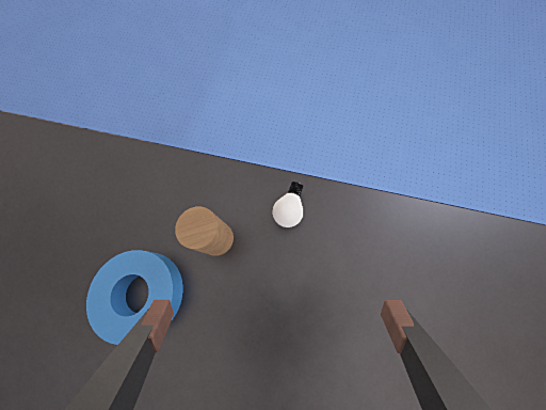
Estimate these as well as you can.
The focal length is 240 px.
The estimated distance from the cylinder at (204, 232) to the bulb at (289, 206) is 7.1 centimeters.
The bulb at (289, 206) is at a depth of 19.9 centimeters.
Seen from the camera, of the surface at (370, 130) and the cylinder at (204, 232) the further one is the surface at (370, 130).
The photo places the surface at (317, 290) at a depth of 20.3 centimeters.
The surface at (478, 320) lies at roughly 18.8 centimeters from the camera.
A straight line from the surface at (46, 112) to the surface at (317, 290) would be 180.0 centimeters long.
